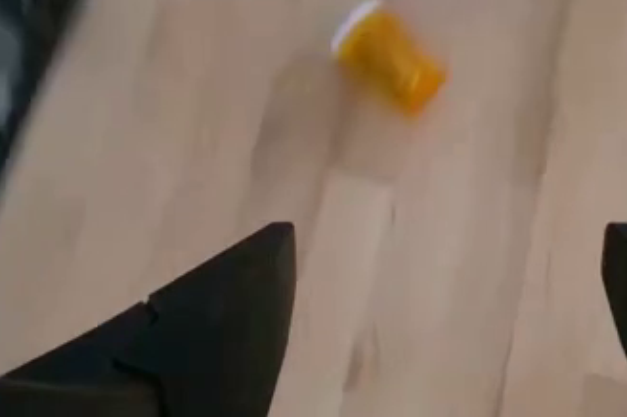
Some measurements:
<question>What width must the gripper clear to close on the small orange medicine bottle?</question>
<answer>Just about 4.4 cm.</answer>
<question>What's the overall length of the small orange medicine bottle?</question>
<answer>I'd guess 8.0 cm.</answer>
<question>Let me know the depth of the small orange medicine bottle.</question>
<answer>I'd estimate 40.4 cm.</answer>
